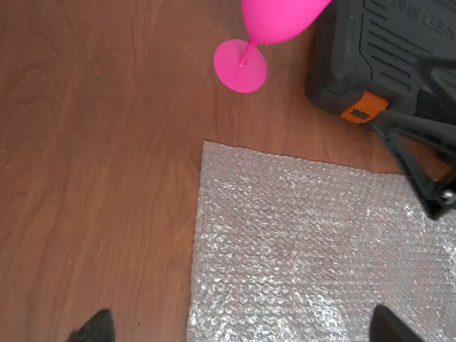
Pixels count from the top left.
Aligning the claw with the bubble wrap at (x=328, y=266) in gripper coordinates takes 3.9 inches right and 6.9 inches down.
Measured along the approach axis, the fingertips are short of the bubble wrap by 7.1 inches.
